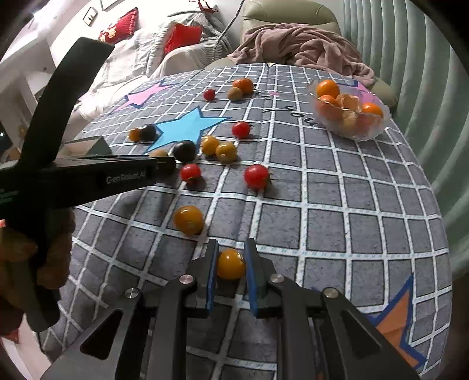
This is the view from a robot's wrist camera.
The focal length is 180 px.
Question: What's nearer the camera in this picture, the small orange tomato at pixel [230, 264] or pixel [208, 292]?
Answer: It looks like pixel [208, 292] is nearer.

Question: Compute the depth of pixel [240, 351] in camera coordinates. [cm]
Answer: The camera is 9 cm from pixel [240, 351].

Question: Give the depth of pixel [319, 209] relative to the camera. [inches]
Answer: The camera is 6 in from pixel [319, 209].

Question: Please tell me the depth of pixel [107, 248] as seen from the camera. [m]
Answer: 0.14 m.

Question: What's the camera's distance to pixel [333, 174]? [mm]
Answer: I'd say 160 mm.

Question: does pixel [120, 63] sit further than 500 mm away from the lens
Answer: yes

